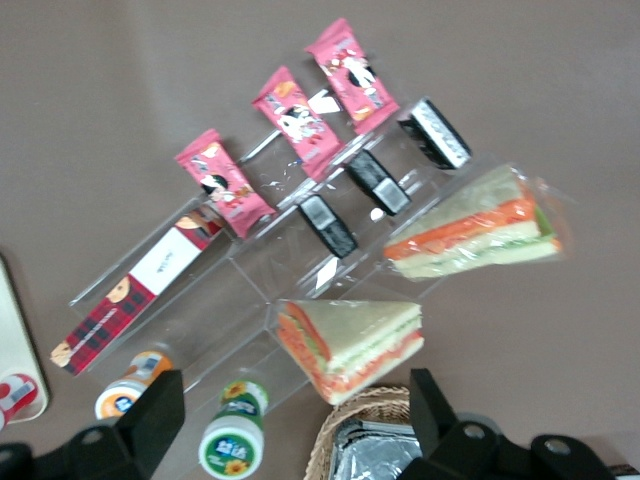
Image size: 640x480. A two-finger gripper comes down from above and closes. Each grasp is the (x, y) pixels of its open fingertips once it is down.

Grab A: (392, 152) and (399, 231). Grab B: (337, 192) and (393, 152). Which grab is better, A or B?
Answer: B

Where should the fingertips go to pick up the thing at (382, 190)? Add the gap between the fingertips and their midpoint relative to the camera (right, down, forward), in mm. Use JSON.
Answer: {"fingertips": [[355, 199], [391, 164]], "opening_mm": 53, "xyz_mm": [52, -62, 412]}

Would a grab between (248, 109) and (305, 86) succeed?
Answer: Yes

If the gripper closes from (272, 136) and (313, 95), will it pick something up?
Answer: Yes

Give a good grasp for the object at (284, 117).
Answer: [[278, 142], [321, 107]]

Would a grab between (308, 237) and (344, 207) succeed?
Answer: Yes

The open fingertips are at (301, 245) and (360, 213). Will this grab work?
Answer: Yes

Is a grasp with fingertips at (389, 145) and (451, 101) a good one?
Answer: Yes

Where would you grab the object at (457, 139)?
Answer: [[407, 159], [452, 111]]

